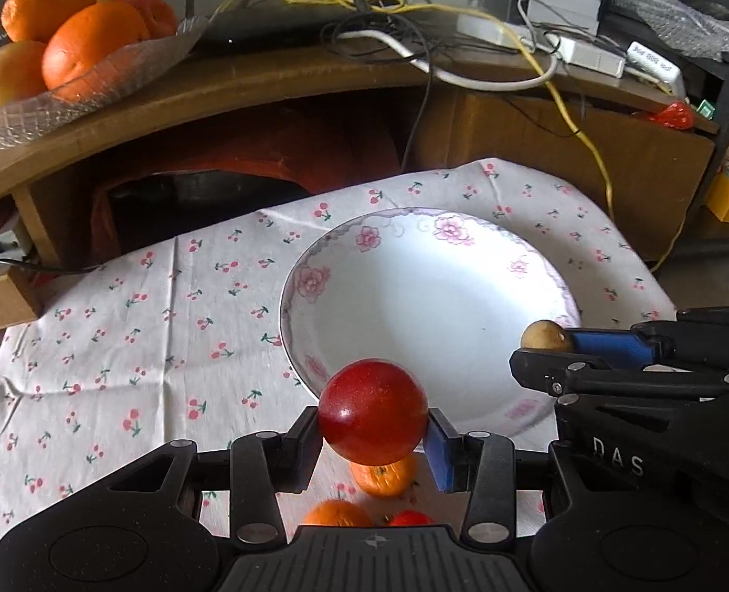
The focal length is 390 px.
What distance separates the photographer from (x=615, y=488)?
70 mm

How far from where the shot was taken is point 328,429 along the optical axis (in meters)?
0.132

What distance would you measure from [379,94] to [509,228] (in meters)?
0.309

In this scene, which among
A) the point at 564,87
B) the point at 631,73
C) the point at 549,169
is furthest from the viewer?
the point at 631,73

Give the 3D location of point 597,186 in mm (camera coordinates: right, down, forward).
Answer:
(268, -132, 387)

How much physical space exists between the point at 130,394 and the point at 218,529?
4.22 inches

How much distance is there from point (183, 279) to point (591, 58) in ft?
1.796

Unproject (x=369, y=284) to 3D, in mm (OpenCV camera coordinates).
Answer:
(4, -8, 270)

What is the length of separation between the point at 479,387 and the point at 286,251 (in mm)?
180

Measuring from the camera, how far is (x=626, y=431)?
0.255 feet

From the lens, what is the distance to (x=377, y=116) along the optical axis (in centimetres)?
49.0

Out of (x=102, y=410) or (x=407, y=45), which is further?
(x=407, y=45)

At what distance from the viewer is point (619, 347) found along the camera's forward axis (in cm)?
14.6

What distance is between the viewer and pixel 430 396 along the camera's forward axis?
0.703ft

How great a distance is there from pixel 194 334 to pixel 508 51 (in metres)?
0.431

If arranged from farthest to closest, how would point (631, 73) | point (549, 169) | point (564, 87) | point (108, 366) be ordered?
point (631, 73)
point (549, 169)
point (564, 87)
point (108, 366)

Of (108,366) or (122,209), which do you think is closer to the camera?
(108,366)

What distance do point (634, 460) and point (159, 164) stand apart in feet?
1.325

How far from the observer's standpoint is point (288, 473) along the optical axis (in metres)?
0.102

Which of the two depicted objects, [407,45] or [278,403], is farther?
[407,45]

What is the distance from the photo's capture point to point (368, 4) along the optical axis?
1.175 feet

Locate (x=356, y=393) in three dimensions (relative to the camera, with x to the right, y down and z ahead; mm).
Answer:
(-3, 33, 130)

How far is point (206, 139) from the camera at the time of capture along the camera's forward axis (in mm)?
347
